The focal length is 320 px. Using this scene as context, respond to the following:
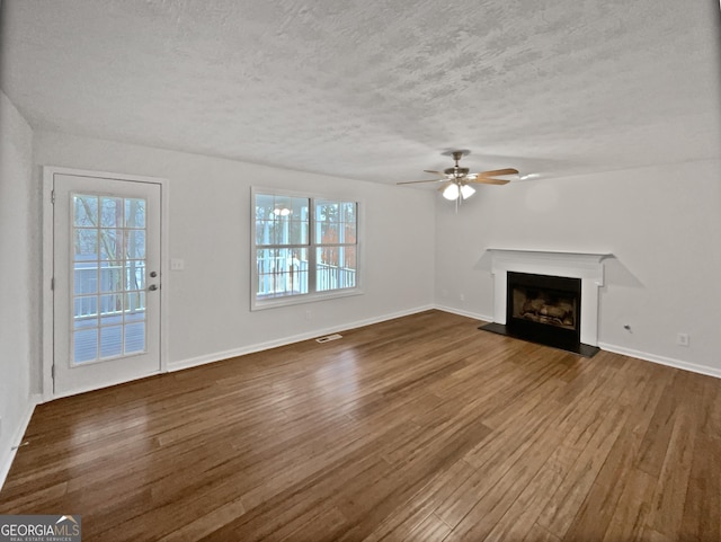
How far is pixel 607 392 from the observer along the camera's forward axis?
10.1ft

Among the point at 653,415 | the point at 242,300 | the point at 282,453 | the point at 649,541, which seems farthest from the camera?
the point at 242,300

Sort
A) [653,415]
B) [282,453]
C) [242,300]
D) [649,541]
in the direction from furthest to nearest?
[242,300]
[653,415]
[282,453]
[649,541]

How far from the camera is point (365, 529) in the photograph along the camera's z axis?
1.63 meters

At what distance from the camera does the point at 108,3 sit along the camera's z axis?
122 cm

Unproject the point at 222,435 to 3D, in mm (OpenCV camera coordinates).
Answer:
(-1033, 1231, 2377)

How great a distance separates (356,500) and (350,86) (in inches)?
94.2

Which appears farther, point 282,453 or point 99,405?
point 99,405

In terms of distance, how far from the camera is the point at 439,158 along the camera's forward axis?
3520 millimetres

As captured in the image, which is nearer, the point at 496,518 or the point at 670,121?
the point at 496,518

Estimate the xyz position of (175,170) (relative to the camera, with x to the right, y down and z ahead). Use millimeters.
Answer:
(-1982, -1072, 3396)

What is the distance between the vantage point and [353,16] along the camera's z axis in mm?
1276

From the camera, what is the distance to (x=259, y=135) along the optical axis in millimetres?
2820

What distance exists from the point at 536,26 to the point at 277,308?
12.5ft

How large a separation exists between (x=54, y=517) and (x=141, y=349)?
1842 millimetres

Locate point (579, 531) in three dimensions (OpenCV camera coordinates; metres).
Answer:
(1.12, 1.33, 1.62)

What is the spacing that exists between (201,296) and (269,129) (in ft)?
6.86

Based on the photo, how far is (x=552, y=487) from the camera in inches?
75.1

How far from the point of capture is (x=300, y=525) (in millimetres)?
1651

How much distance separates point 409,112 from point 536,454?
2546 mm

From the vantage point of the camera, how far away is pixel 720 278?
3408 millimetres

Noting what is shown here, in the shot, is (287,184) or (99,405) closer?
(99,405)

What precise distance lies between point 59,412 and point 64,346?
0.59m
